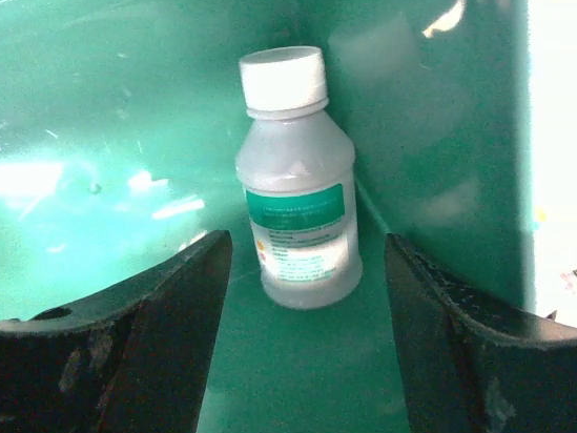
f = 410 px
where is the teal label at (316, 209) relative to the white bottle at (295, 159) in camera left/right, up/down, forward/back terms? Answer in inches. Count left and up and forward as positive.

-0.3, -0.7, 0.2

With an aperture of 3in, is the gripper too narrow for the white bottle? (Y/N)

N

